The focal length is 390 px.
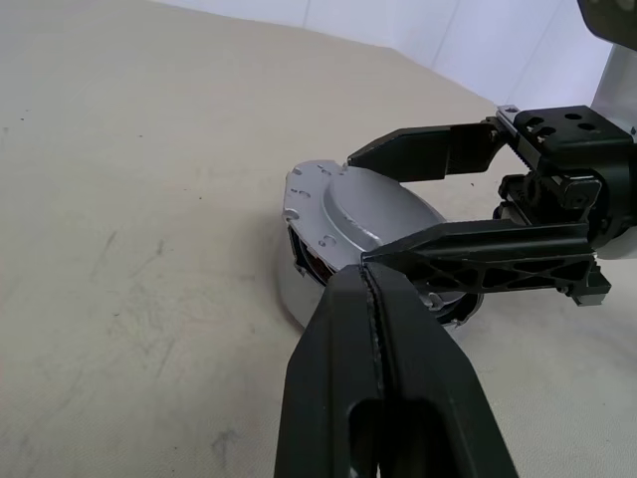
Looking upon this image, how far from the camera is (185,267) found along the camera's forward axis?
0.561ft

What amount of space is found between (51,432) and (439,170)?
0.17 m

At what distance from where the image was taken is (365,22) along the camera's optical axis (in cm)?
75.3

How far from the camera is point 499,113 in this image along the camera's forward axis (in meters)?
0.17

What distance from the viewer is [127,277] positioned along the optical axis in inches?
6.20

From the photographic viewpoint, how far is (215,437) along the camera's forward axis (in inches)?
4.74

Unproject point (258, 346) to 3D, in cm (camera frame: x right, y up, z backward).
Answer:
(-2.4, -3.9, -15.1)

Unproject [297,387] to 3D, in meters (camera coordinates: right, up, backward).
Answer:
(-0.004, -0.022, -0.060)

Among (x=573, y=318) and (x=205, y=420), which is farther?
(x=573, y=318)

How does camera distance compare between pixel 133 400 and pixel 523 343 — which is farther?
pixel 523 343

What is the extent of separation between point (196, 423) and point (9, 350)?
0.208ft

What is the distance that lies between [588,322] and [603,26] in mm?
165

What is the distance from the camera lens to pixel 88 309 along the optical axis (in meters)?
0.14

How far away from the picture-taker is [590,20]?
0.459 ft

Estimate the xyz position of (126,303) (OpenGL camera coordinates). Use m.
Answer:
(-0.073, -0.022, -0.148)

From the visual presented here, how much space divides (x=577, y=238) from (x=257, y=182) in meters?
0.17

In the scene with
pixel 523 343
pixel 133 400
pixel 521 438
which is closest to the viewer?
pixel 133 400

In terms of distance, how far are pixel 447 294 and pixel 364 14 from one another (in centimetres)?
75.6

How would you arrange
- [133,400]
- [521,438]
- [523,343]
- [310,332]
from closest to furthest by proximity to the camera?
1. [310,332]
2. [133,400]
3. [521,438]
4. [523,343]

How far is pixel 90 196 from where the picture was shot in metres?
0.19

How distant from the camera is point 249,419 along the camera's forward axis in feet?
0.42

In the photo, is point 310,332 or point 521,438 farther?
point 521,438

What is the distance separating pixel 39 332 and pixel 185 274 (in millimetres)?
55
